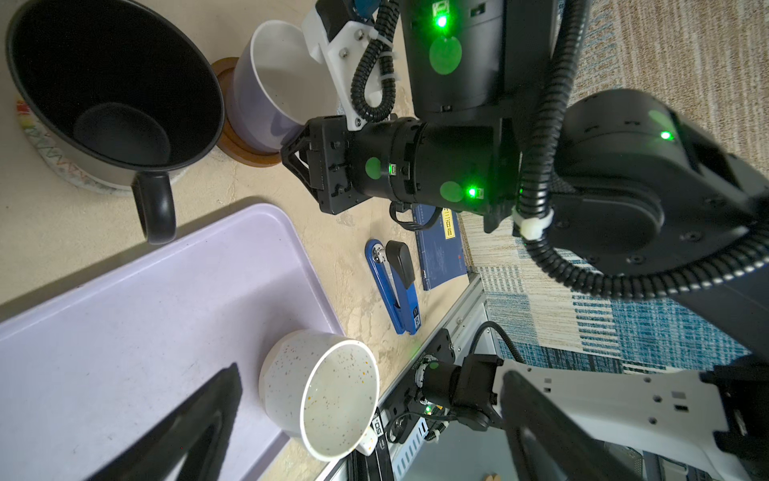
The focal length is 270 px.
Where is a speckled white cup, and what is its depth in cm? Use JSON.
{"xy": [337, 361], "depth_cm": 28.1}
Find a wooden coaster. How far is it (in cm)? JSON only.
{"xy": [230, 142], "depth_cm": 27.0}
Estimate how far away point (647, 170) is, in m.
0.111
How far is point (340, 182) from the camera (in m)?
0.209
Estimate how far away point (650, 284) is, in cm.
12.3
